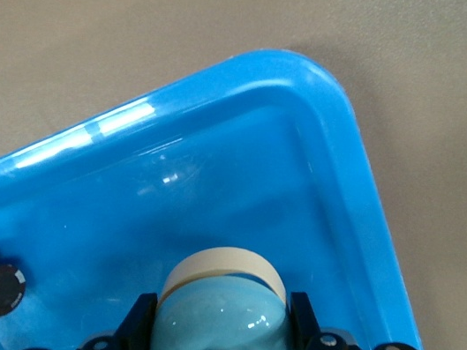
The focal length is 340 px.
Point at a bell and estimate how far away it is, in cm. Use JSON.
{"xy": [222, 318], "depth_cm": 12.0}
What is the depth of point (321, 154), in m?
0.150
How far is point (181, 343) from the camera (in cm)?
11.9
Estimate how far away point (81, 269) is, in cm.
20.9
